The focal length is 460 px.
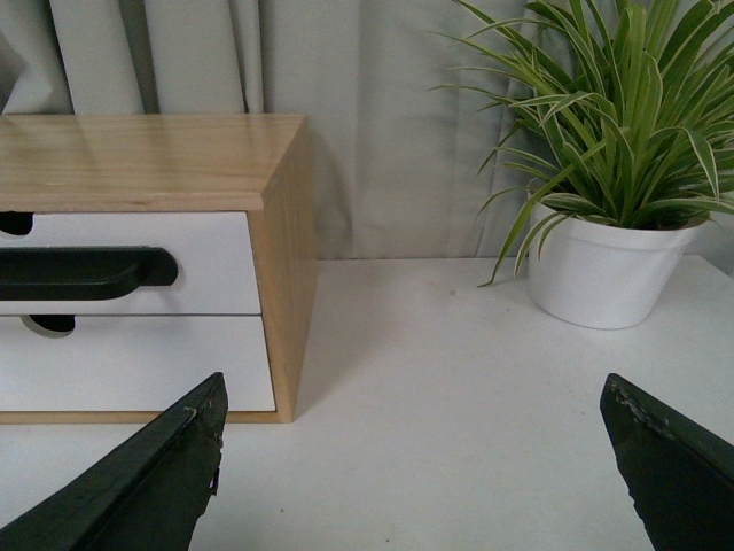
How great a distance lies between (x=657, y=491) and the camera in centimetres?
8.2

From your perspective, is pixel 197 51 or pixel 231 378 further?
pixel 197 51

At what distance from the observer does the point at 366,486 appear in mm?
341

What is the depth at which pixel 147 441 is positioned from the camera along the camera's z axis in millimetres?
77

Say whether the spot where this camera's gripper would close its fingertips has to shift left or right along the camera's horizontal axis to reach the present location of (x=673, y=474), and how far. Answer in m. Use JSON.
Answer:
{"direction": "right", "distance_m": 0.045}

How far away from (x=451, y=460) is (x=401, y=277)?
281 mm

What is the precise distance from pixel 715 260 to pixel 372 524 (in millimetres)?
633

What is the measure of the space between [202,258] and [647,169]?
1.338ft

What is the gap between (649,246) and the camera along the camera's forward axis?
43.2cm

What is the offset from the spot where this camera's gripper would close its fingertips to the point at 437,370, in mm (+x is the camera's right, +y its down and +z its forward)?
(61, 65, 350)

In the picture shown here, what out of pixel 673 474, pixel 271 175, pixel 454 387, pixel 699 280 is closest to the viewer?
pixel 673 474

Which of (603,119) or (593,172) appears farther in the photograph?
(593,172)

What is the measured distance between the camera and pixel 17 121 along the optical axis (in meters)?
0.49

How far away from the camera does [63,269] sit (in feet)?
0.96

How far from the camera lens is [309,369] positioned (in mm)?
451

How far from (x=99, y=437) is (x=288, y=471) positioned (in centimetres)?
16.5

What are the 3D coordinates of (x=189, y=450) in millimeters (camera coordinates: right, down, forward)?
(-32, 31, 83)

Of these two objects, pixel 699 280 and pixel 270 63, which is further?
pixel 699 280

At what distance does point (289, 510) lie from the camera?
1.065ft

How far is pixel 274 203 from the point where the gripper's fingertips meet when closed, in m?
0.24

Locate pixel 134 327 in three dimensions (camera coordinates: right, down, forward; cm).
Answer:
(-17.2, 3.4, 33.5)

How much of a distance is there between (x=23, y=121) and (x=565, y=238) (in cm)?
59.0

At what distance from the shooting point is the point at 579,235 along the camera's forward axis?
45.0cm

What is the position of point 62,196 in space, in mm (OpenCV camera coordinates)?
(-193, -53, 286)

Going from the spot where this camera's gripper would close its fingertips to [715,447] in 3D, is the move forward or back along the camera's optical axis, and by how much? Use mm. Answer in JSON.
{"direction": "back", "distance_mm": 25}

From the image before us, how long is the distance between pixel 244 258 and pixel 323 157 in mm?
288

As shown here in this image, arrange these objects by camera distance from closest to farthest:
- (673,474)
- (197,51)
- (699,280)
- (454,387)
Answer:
(673,474)
(454,387)
(197,51)
(699,280)
